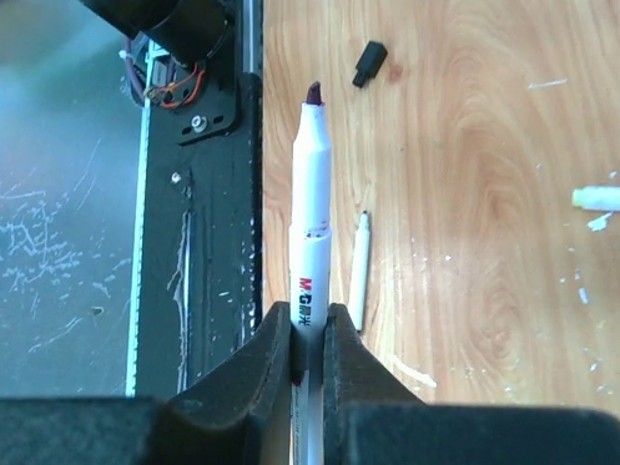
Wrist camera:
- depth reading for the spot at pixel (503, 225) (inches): 11.3
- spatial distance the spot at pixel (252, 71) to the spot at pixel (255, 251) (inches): 6.3
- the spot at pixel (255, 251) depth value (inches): 14.9
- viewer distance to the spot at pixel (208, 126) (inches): 16.7
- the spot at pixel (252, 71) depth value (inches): 16.7
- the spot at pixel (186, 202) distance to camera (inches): 16.6
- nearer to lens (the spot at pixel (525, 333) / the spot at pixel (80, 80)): spot at pixel (525, 333)
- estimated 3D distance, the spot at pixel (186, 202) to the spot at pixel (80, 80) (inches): 9.6
